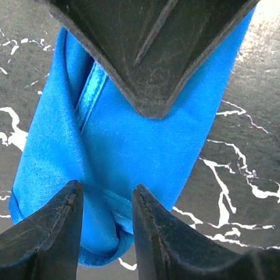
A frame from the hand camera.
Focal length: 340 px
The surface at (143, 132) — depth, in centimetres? 16.3
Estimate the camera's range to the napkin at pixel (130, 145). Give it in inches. 6.5
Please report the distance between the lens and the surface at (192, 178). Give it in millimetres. 189
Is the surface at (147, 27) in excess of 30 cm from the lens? no
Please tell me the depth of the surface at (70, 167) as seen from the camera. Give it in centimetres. 15.5
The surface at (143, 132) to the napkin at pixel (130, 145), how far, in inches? 0.3
